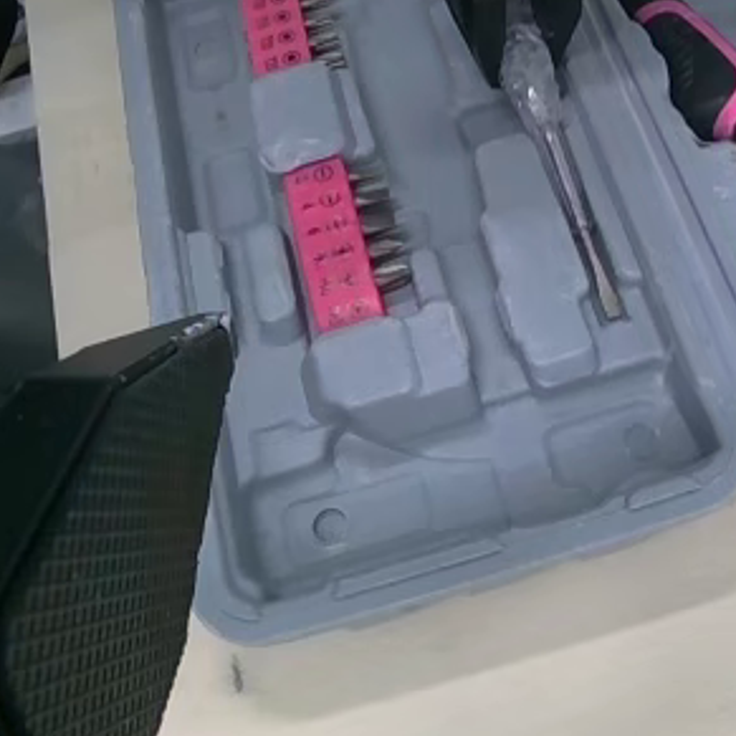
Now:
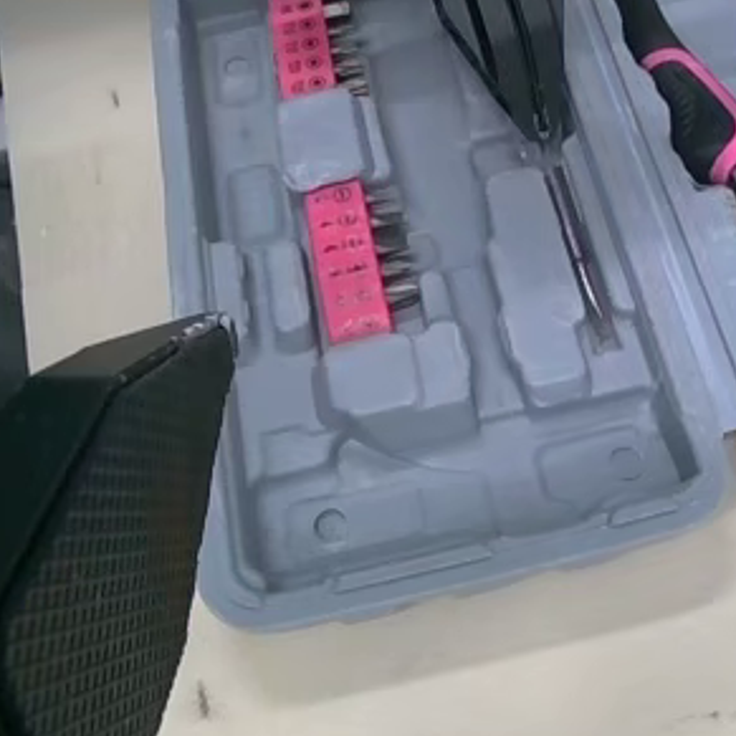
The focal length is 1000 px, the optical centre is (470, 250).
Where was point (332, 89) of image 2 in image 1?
[308, 64]
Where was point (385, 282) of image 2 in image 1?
[374, 263]
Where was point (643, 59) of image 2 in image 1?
[636, 13]
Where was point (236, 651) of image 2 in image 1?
[234, 662]
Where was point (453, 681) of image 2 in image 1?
[469, 685]
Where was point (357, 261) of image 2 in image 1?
[343, 243]
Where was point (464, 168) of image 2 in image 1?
[452, 138]
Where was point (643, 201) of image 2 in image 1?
[644, 162]
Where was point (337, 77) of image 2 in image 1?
[312, 50]
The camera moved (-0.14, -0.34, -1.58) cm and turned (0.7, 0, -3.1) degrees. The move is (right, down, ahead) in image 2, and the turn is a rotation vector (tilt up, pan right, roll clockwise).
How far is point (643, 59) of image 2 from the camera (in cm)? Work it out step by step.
Same point in image 1: (636, 13)
Lens distortion: small
Without the rotation = (636, 13) rotated by (-0.7, 0, 3.1) degrees = (648, 35)
Parallax in y = 35 − 59 = -24 px
Pixels from centre = 35 − 250 = -215 px
Depth = (focal length × move down − pixels from centre × move ahead) / parallax = (1000 × (-0.34) − (-215) × (-1.58)) / (-24) = (-340 − 339.7) / (-24) = -679.7 / (-24) = 28.3 cm
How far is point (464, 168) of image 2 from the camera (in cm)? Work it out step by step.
Same point in image 1: (452, 138)
Lens distortion: small
Without the rotation = (452, 138) rotated by (-0.7, 0, 3.1) degrees = (458, 150)
Parallax in y = 150 − 168 = -18 px
Pixels from centre = 150 − 250 = -100 px
Depth = (focal length × move down − pixels from centre × move ahead) / parallax = (1000 × (-0.34) − (-100) × (-1.58)) / (-18) = (-340 − 158) / (-18) = -498 / (-18) = 27.7 cm
